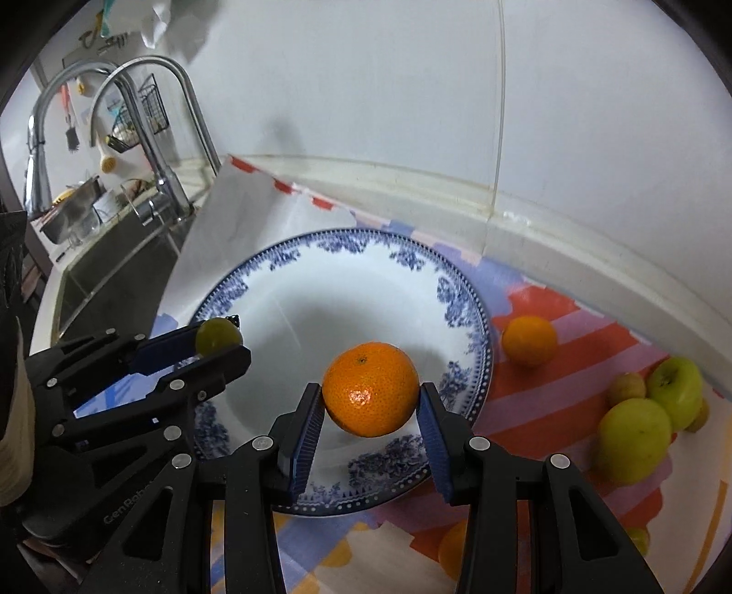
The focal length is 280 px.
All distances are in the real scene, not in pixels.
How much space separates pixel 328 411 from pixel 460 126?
7.61 inches

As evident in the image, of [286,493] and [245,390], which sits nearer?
[286,493]

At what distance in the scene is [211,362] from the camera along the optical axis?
117 millimetres

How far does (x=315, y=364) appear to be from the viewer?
0.572 feet

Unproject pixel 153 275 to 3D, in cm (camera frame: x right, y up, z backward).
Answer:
(-37.5, 6.7, -38.0)

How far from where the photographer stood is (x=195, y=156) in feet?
1.417

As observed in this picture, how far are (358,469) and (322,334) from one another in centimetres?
9.4

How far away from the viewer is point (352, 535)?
10.9 cm

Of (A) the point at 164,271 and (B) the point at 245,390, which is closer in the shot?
(B) the point at 245,390

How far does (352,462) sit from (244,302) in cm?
15.1

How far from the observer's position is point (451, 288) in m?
0.189

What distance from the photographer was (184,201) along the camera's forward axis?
397 mm

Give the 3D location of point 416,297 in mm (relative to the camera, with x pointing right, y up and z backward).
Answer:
(32, 12, -195)

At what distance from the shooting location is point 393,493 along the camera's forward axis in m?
0.111

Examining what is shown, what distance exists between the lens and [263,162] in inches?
12.31

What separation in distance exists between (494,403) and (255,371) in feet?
0.496

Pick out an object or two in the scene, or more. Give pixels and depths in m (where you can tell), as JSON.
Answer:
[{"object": "green apples", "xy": [640, 433]}, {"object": "striped cloth", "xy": [572, 338], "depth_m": 0.158}]

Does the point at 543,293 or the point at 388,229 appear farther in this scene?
the point at 388,229
